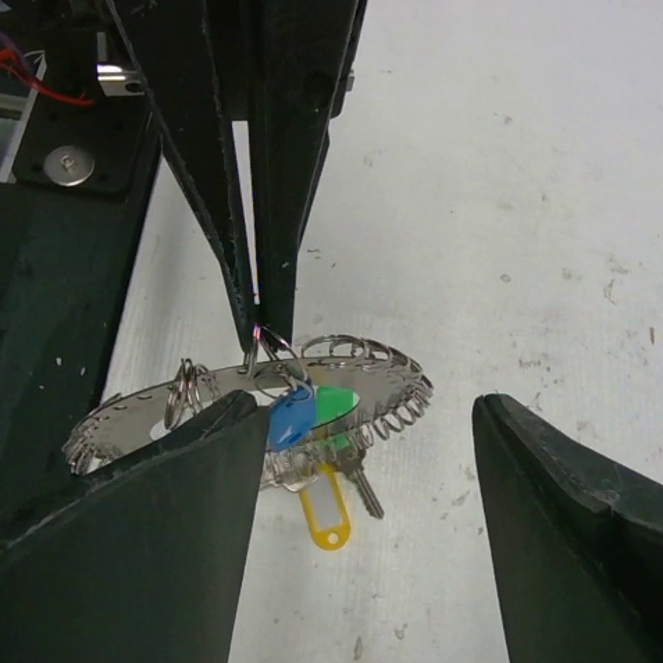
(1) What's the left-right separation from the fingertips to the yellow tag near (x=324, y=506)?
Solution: 2.8 centimetres left
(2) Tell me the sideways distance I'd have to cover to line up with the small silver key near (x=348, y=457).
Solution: 1.4 centimetres left
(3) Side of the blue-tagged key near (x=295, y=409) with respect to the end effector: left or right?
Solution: left
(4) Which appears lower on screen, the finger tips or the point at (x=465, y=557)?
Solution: the point at (x=465, y=557)
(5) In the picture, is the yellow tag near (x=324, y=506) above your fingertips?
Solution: no
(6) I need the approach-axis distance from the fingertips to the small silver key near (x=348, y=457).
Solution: about 8.4 centimetres
